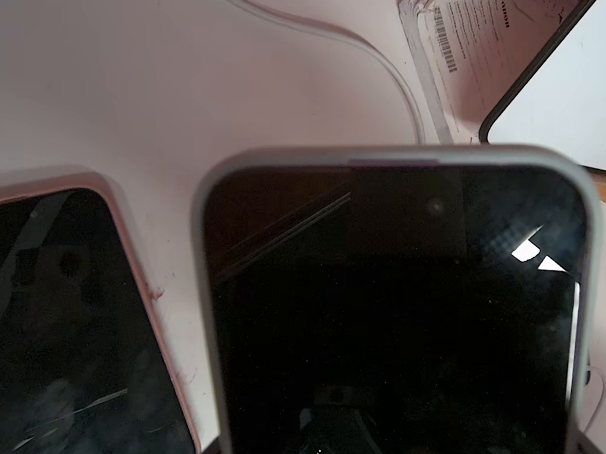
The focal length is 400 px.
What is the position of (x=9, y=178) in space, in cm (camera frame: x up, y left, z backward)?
(2.1, 12.6, -21.6)

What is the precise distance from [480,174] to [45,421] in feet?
0.71

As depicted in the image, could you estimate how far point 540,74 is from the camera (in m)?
0.23

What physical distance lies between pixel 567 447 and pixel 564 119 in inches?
10.85

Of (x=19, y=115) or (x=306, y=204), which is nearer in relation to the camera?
(x=306, y=204)

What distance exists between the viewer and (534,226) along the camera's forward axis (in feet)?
0.20

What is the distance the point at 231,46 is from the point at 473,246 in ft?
0.76

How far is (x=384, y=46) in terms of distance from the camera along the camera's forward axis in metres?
0.30

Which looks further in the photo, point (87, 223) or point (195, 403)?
point (195, 403)

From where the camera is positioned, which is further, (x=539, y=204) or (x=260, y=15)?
(x=260, y=15)

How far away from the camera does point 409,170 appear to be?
6.4cm

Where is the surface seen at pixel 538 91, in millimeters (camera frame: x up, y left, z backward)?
(86, -158, -239)

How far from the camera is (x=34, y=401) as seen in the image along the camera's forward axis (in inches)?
8.03

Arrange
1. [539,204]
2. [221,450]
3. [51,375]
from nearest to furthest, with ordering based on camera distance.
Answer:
[539,204], [221,450], [51,375]

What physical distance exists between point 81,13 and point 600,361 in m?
0.56

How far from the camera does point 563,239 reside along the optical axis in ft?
0.20

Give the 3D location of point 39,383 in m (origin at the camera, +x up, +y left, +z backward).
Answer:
(-0.063, 0.109, -0.205)

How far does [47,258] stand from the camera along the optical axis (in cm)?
20.9

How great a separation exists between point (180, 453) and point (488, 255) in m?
0.21

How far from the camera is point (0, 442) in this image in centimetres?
19.9

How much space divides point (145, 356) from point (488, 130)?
0.24 meters

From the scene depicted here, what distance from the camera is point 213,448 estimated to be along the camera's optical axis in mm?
94

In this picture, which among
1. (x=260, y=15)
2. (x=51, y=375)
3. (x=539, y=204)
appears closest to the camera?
(x=539, y=204)
